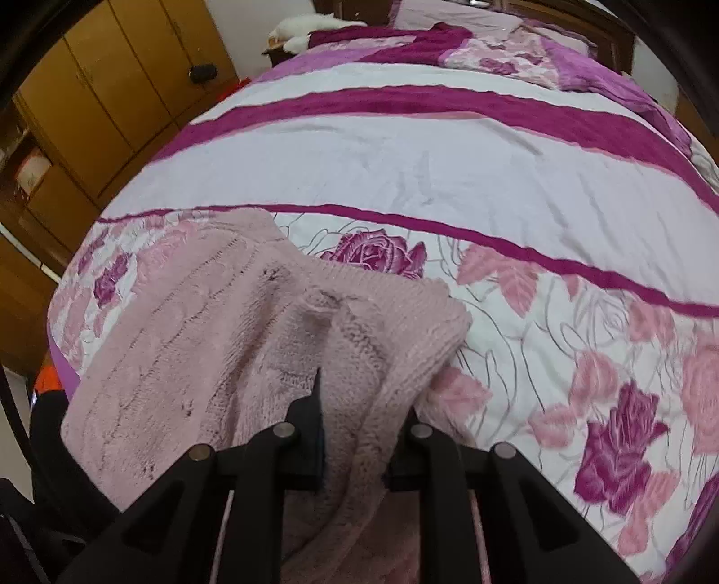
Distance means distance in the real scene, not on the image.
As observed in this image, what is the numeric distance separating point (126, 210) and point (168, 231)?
258mm

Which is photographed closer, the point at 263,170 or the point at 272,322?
the point at 272,322

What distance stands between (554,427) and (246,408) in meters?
0.171

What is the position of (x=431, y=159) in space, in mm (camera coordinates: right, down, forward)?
(84, -148, 241)

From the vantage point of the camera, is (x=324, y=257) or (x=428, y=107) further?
(x=428, y=107)

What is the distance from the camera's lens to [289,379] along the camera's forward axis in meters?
0.135

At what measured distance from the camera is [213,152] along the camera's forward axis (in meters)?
0.382

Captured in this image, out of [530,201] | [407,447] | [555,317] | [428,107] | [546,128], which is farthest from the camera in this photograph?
[428,107]

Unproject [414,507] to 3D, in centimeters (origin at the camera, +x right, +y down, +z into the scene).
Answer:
(3.2, 9.7, 10.4)

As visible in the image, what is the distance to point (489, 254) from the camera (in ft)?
0.583

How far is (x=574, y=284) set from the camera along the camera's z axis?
5.78 inches

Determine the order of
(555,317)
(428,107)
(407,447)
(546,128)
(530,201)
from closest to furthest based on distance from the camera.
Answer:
1. (407,447)
2. (555,317)
3. (530,201)
4. (546,128)
5. (428,107)

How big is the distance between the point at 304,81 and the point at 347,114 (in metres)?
0.380

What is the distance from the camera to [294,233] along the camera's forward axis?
228mm

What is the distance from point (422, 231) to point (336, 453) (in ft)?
0.555

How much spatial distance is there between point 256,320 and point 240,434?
2.51 inches

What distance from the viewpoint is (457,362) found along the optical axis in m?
0.146

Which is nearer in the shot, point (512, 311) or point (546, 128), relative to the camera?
point (512, 311)

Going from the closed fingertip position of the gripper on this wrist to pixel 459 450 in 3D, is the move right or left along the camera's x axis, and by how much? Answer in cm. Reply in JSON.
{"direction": "right", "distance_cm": 3.4}

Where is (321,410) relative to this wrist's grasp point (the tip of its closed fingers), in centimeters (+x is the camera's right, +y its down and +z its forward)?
(-1.1, 0.0, -3.6)

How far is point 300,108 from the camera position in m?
0.396

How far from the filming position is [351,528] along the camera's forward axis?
0.080 meters

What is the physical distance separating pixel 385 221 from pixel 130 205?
51.9cm

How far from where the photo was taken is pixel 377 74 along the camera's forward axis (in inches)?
17.38

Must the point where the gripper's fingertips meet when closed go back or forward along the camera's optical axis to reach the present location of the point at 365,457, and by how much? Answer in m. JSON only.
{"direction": "back", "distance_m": 0.049}

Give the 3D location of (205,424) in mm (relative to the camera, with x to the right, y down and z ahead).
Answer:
(-78, 64, 126)

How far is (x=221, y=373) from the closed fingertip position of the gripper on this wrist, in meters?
0.072
